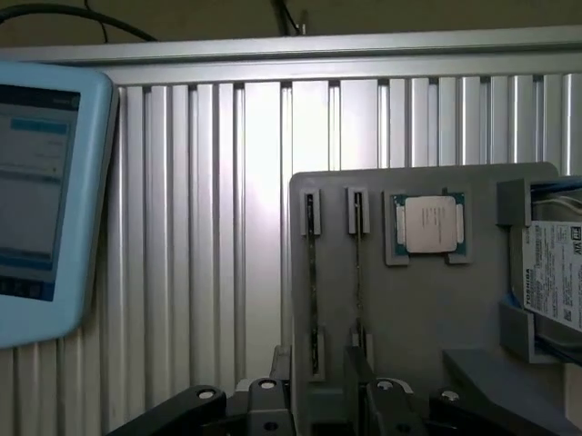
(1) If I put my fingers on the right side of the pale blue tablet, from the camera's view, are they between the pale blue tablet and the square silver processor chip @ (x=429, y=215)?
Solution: yes
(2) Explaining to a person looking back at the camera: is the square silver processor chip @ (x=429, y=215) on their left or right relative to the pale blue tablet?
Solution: left
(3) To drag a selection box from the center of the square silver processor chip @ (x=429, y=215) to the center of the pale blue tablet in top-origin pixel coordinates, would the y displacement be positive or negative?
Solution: negative
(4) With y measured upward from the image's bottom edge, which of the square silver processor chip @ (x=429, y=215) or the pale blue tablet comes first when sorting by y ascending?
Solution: the square silver processor chip
